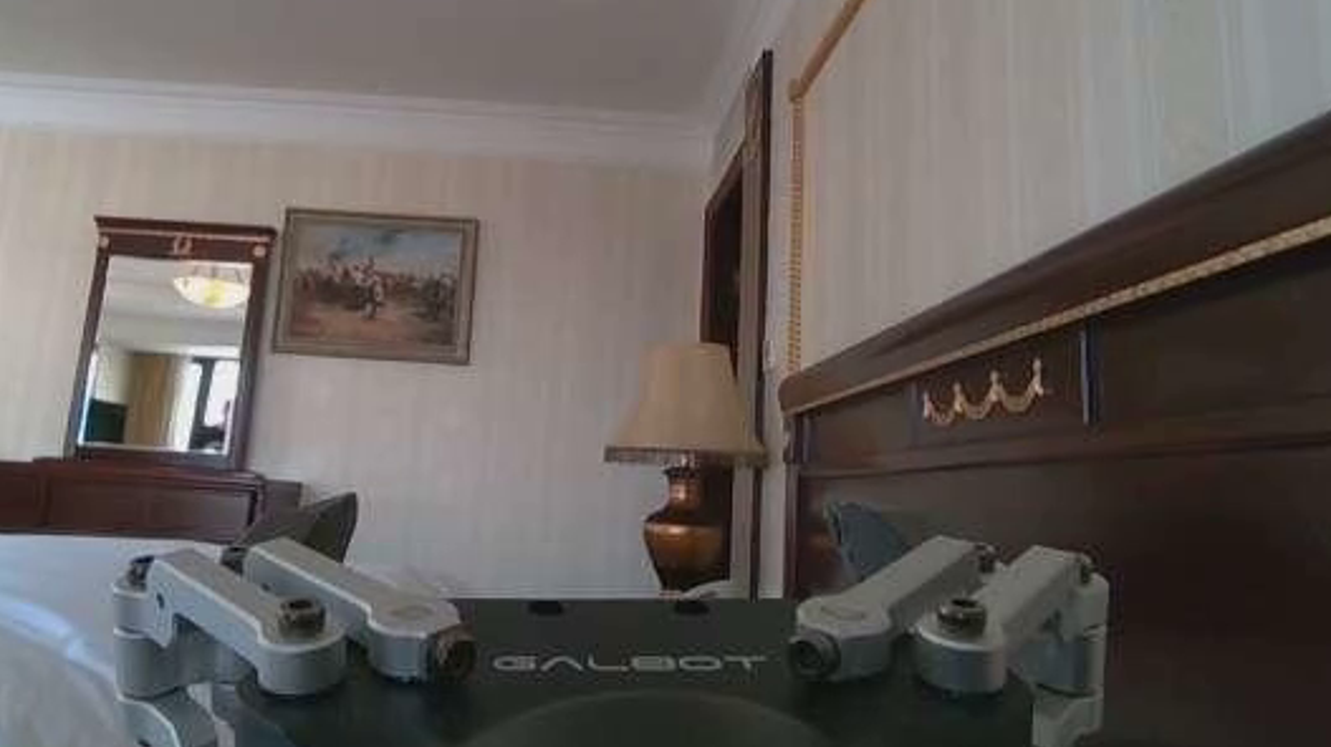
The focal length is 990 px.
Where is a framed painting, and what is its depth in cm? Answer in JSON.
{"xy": [375, 286], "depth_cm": 401.3}
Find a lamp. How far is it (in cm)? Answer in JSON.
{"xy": [690, 425], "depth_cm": 252.0}
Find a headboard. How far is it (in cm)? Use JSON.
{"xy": [1145, 399], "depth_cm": 89.2}
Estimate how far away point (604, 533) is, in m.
3.815
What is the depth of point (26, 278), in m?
4.032
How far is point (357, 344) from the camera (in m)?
3.969
